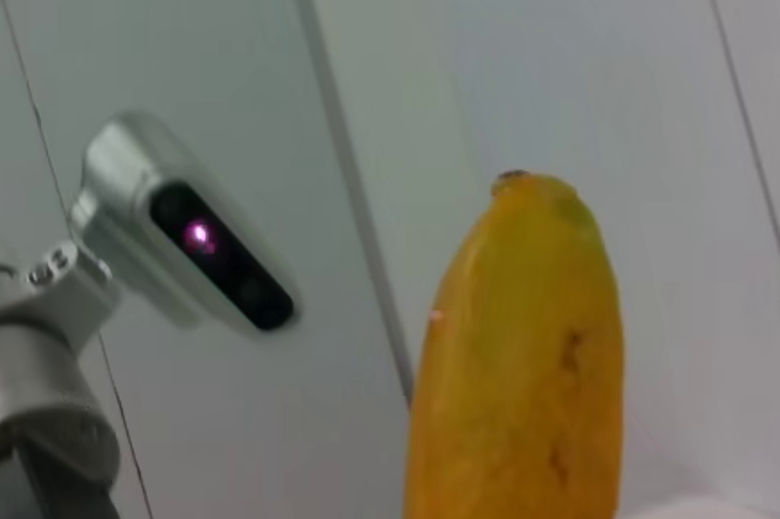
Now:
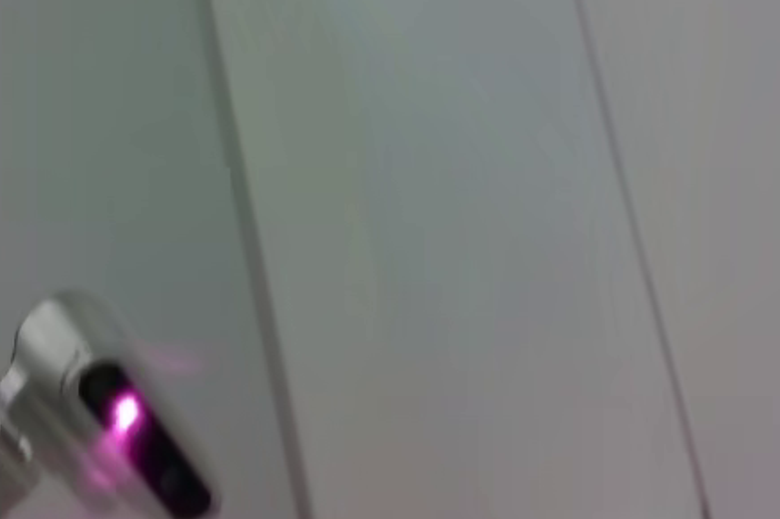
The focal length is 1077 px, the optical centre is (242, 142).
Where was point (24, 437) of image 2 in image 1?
[102, 259]
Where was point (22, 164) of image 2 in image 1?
[93, 12]
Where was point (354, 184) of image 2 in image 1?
[427, 1]
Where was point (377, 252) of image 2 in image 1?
[455, 68]
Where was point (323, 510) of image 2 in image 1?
[418, 326]
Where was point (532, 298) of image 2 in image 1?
[617, 97]
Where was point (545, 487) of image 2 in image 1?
[637, 286]
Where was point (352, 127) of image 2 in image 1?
out of view
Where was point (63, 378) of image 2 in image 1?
[133, 200]
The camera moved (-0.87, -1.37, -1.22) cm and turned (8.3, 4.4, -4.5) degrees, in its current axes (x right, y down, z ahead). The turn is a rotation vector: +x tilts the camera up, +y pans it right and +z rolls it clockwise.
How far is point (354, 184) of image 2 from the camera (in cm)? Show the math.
Same point in image 1: (427, 1)
Lens distortion: small
Without the rotation = (427, 1) rotated by (-8.3, -4.4, 4.5) degrees = (346, 170)
Parallax in y = 170 - 184 = -14 px
Pixels from centre = 170 - 142 = 28 px
Depth = (focal length * move down - pixels from centre * move ahead) / parallax = (1077 * (-1.37) - 28 * (-1.22)) / (-14) = (-1475.49 - (-34.16)) / (-14) = -1441.33 / (-14) = 103.0 cm
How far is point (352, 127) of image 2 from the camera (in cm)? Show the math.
Same point in image 1: out of view, so can't triangulate
Estimated depth ≈ 100.7 cm
